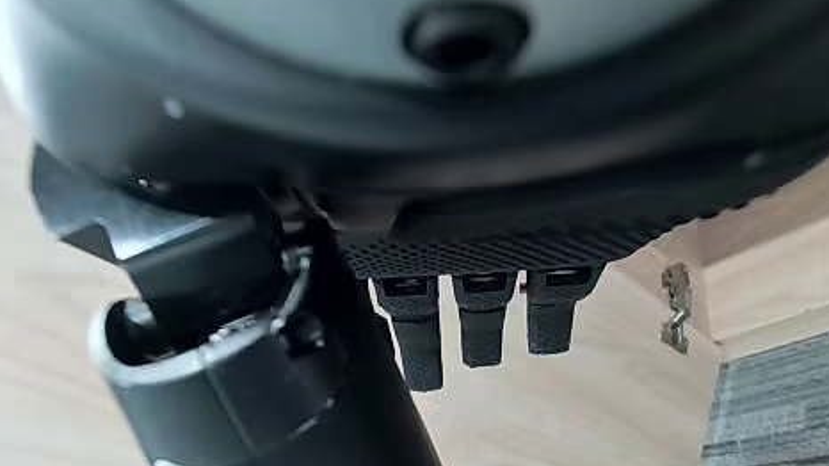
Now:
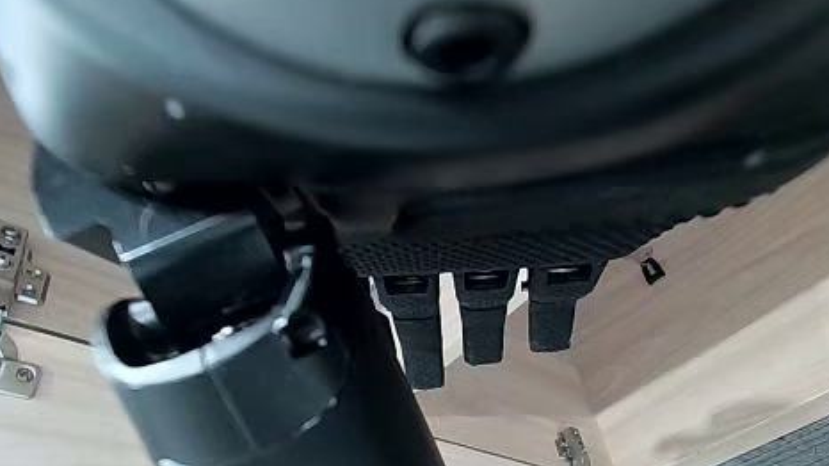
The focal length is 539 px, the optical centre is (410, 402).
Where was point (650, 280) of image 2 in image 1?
hidden
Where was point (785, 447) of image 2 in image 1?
out of view
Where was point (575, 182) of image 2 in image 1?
on the gripper
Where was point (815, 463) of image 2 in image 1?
out of view
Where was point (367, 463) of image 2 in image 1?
on the gripper
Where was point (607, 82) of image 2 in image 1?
on the gripper
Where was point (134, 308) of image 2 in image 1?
on the gripper
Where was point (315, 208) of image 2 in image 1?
on the gripper
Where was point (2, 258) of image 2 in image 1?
out of view
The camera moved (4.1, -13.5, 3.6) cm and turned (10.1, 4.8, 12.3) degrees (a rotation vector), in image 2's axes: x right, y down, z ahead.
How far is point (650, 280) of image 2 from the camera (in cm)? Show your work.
In image 1: hidden, so can't triangulate
Depth: about 68.9 cm
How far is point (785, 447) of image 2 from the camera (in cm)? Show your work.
In image 1: out of view, so can't triangulate
Depth: about 60.4 cm
